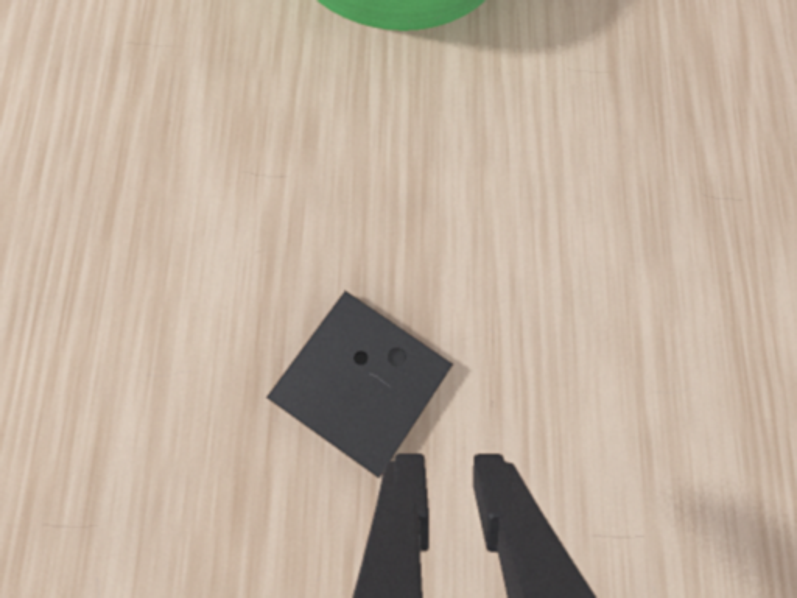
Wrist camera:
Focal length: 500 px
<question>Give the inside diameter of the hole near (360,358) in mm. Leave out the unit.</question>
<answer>7</answer>
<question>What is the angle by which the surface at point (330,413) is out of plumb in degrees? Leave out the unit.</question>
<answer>90</answer>
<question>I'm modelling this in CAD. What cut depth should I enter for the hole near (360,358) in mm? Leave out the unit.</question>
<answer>8</answer>
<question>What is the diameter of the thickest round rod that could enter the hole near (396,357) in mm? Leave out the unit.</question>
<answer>8</answer>
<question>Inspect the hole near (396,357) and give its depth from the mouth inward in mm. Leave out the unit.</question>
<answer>3</answer>
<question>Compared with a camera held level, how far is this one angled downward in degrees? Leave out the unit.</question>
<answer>77</answer>
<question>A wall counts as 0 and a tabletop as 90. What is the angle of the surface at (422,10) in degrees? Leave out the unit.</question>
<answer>10</answer>
